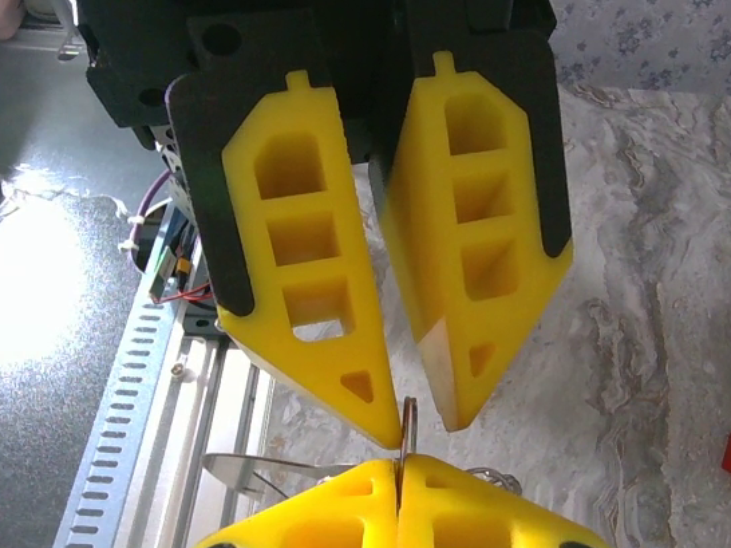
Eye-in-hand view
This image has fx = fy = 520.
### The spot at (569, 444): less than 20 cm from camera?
no

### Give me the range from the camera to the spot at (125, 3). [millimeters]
around 88 mm

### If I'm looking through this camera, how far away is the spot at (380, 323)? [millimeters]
around 89 mm

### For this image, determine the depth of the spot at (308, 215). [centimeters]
around 8.7 cm

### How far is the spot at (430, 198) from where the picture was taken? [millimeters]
around 91 mm

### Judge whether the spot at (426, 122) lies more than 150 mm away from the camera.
no

